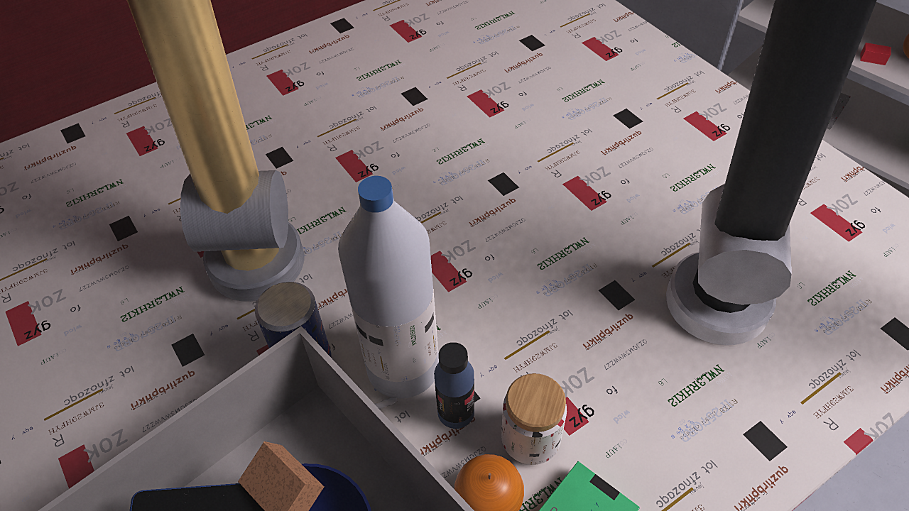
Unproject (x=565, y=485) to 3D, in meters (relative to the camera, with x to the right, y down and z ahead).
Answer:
(0.116, 0.239, 0.767)

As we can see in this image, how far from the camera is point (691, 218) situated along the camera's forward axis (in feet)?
3.365

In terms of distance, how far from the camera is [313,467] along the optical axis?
0.758 m

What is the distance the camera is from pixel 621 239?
3.297 ft

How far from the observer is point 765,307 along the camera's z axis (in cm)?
88.9

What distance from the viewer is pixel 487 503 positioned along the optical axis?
0.724 metres

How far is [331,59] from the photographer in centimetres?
126.9

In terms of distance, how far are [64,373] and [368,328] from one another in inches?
16.42

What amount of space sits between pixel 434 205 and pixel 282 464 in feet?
1.545

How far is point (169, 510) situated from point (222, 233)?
1.064 ft

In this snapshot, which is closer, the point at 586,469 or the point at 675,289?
the point at 586,469

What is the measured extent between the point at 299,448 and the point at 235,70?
2.340 feet

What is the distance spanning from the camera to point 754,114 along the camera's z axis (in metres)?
0.679

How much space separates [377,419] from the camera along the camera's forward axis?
0.726 m

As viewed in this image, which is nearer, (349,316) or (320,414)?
(320,414)

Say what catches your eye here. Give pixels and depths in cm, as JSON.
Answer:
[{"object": "box", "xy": [279, 480], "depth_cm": 68.3}, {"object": "jar", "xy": [533, 419], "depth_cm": 74.0}]

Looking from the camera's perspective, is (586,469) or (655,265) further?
(655,265)

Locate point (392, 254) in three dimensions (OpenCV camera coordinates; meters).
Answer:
(-0.057, -0.001, 0.673)
